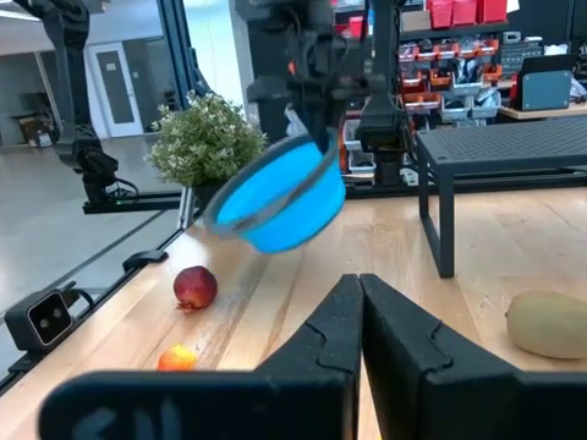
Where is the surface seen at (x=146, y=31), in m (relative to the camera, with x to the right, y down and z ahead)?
(-1.622, -2.090, 4.454)

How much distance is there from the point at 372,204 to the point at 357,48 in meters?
0.32

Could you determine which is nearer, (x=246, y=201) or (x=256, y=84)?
(x=256, y=84)

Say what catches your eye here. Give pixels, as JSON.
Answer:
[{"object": "bowl", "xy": [280, 194]}]

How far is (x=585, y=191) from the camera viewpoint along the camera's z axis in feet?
2.12

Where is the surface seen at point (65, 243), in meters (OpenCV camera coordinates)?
(-1.772, 0.185, 3.175)

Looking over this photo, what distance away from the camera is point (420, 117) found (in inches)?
88.35

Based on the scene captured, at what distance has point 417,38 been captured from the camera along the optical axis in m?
2.16

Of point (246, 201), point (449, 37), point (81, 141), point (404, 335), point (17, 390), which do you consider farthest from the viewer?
point (449, 37)

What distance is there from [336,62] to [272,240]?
0.22m

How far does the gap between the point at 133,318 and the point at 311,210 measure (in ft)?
0.76

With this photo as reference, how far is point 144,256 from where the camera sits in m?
0.60

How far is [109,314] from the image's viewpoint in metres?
0.47

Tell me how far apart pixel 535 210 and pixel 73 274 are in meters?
2.76

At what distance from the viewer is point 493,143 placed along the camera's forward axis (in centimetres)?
45.2

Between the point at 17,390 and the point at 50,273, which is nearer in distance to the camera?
the point at 17,390

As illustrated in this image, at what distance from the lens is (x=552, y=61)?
1985 millimetres

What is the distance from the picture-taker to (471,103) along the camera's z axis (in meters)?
2.16
